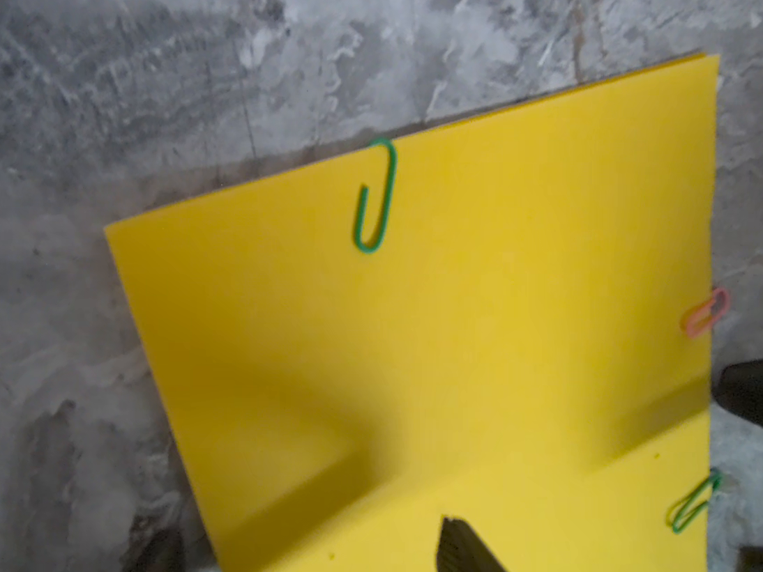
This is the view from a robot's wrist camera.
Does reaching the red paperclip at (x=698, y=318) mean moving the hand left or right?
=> right
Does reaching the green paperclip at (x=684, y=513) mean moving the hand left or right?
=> right
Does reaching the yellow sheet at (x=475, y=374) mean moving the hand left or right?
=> right
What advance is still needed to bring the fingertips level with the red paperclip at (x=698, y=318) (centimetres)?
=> approximately 5.2 cm
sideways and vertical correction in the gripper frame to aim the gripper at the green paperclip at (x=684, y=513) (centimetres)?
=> right by 11.7 cm; down by 4.1 cm
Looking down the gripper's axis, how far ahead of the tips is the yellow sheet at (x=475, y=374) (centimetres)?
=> approximately 2.6 cm
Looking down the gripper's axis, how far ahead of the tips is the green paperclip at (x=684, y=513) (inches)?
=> approximately 1.5 in
